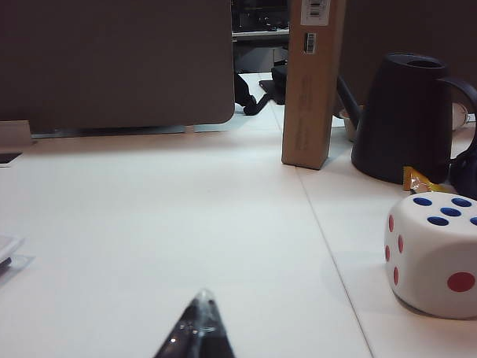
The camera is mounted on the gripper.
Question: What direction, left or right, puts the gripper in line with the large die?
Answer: Right.

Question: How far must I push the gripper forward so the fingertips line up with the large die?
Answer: 15.1 cm.

